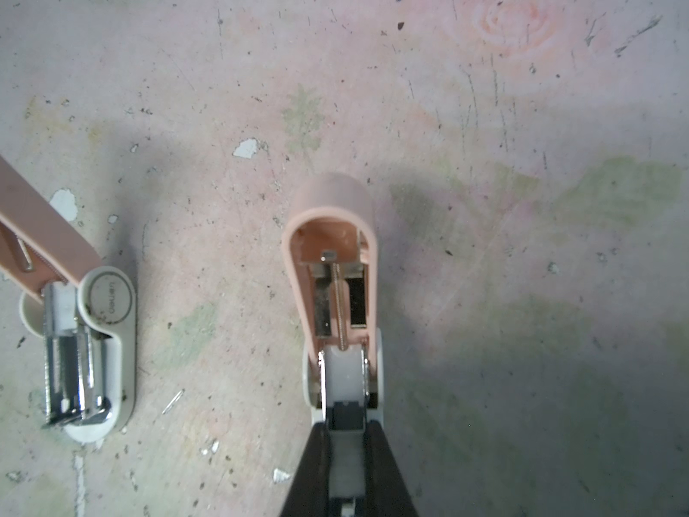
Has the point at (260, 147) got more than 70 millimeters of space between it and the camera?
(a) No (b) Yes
b

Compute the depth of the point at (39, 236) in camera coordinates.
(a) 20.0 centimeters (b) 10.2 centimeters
b

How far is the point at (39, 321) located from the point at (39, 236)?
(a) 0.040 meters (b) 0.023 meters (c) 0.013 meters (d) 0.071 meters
a

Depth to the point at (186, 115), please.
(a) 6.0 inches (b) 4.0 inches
a

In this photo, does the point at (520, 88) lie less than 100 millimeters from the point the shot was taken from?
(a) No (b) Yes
a

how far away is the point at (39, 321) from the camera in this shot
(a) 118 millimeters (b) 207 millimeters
a

